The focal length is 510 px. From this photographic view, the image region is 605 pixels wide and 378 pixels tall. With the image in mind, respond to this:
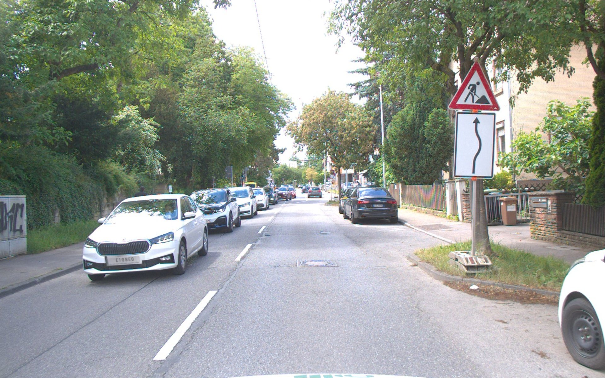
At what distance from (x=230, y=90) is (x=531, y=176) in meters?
34.4

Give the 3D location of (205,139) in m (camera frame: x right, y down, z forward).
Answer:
(-8.49, -3.71, 42.54)

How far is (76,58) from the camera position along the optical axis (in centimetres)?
1545

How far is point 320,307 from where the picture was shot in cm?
652

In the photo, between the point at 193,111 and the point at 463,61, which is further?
the point at 193,111

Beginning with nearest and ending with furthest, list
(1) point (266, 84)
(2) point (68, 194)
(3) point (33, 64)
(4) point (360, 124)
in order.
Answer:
(3) point (33, 64), (2) point (68, 194), (4) point (360, 124), (1) point (266, 84)

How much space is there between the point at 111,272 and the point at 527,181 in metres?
17.8

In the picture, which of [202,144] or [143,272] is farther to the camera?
[202,144]

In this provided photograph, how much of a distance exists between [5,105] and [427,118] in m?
21.6

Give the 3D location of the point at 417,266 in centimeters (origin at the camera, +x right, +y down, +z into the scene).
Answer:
(204, 142, 944)

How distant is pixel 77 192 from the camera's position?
68.9 ft

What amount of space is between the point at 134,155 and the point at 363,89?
18.9m

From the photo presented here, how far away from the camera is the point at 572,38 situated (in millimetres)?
7201

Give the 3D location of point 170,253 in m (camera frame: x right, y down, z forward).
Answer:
(-2.42, 1.14, 9.01)

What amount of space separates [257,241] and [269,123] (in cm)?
4054

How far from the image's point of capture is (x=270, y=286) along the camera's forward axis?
7913 millimetres

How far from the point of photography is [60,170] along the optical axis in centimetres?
1882

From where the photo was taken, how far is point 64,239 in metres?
14.9

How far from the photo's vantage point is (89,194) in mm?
22169

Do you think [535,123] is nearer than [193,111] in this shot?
Yes

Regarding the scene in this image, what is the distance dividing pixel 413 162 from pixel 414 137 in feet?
4.42

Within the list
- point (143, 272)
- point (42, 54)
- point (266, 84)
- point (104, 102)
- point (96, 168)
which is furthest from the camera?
point (266, 84)

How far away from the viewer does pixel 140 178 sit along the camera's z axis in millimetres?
31451
